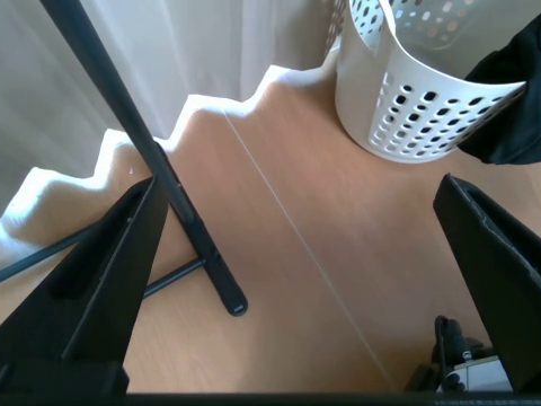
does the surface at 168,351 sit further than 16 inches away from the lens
Yes
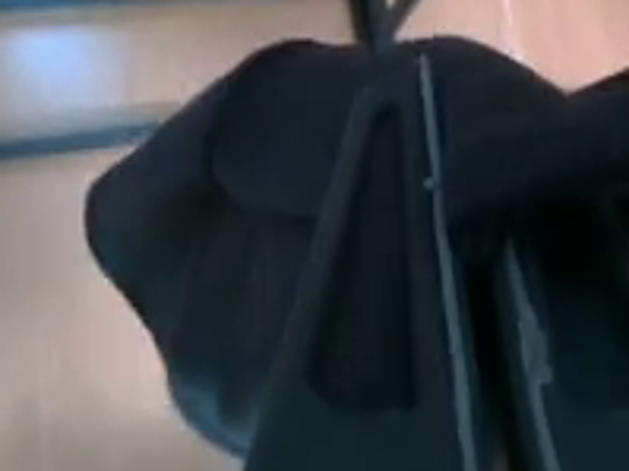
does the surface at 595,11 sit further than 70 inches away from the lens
No
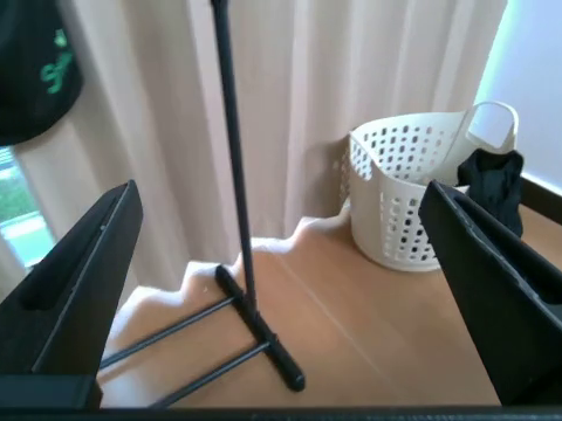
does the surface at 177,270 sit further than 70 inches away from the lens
No
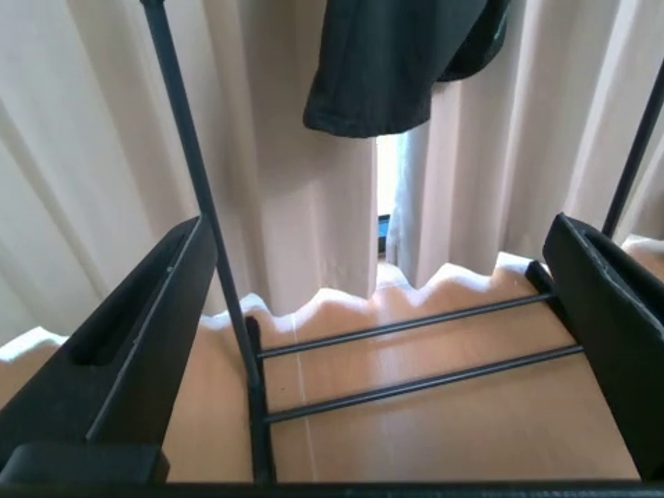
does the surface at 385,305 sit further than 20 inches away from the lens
Yes
